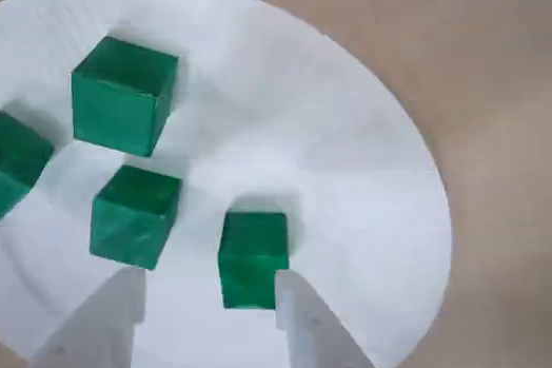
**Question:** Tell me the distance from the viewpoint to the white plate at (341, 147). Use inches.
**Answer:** 5.3in

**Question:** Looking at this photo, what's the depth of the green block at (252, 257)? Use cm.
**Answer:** 13.4cm

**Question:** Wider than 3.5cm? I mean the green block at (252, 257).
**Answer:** no

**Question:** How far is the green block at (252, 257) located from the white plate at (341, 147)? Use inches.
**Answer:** 1.3in

